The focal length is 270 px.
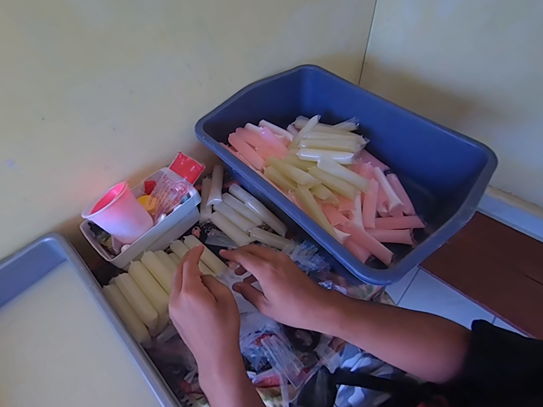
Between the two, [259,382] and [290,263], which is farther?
[259,382]

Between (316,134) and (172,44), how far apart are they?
1.052 ft

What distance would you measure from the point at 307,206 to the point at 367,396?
0.354 meters

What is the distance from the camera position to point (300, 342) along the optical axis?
1.448ft

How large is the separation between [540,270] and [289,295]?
97.0 cm

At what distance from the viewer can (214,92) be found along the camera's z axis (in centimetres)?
55.6

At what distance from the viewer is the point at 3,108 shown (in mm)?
340

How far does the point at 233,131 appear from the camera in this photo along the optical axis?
2.029ft

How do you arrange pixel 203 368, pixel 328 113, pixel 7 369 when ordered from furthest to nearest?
pixel 328 113
pixel 7 369
pixel 203 368

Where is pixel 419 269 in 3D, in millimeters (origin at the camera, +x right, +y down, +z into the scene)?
(483, 215, 862)

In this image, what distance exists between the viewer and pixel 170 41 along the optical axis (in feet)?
1.478

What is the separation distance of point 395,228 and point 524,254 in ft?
2.234

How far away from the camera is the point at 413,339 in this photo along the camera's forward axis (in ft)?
1.140

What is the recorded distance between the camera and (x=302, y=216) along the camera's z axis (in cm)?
40.7

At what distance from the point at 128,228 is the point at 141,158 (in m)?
0.137

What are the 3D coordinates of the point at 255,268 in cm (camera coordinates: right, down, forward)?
(-2.2, 8.6, 35.4)

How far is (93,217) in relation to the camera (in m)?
0.438

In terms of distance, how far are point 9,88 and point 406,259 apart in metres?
0.559

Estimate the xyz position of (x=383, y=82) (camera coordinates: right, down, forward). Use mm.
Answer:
(396, -429, 937)

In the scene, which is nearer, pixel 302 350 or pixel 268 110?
pixel 302 350

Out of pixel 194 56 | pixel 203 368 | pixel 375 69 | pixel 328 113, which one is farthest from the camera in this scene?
pixel 375 69

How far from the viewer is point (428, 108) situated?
0.873 metres

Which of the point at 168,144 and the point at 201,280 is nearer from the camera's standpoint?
the point at 201,280
